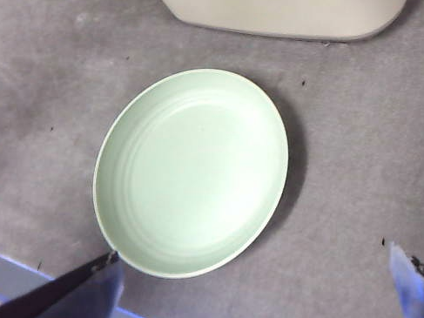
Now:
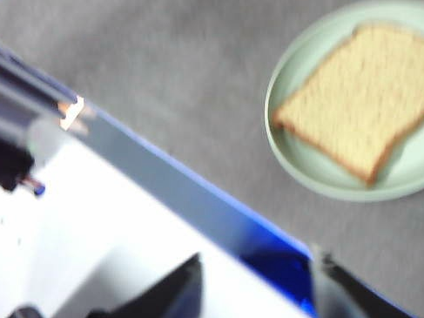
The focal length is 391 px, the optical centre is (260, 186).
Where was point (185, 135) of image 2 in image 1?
[51, 242]
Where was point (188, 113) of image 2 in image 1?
[50, 217]
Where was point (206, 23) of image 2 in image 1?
[51, 116]
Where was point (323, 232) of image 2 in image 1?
[209, 314]
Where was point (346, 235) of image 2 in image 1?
[231, 312]
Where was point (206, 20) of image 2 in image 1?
[50, 113]
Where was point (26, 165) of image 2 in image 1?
out of view
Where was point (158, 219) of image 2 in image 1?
out of view
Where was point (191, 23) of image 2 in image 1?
[36, 118]
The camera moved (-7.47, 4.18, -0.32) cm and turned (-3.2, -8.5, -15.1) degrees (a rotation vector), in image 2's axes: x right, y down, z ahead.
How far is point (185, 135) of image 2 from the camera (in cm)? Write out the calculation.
Match in image 1: (51, 242)
Lens distortion: small
Without the rotation = (51, 242) rotated by (3.2, 8.5, 15.1) degrees = (117, 172)
Disparity in x = 117 − 185 = -68 px
Pixels from centre = 117 − 260 = -143 px
Depth = (focal length × move right − pixels from centre × move ahead) / disparity = (391 × (-7.47) − (-143) × (-0.32)) / (-68) = (-2920.77 − 45.76) / (-68) = -2966.53 / (-68) = 43.6 cm
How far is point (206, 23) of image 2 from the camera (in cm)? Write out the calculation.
Match in image 1: (51, 116)
Lens distortion: small
Without the rotation = (51, 116) rotated by (3.2, 8.5, 15.1) degrees = (144, 56)
Disparity in x = 144 − 206 = -62 px
Pixels from centre = 144 − 260 = -116 px
Depth = (focal length × move right − pixels from centre × move ahead) / disparity = (391 × (-7.47) − (-116) × (-0.32)) / (-62) = (-2920.77 − 37.12) / (-62) = -2957.89 / (-62) = 47.7 cm
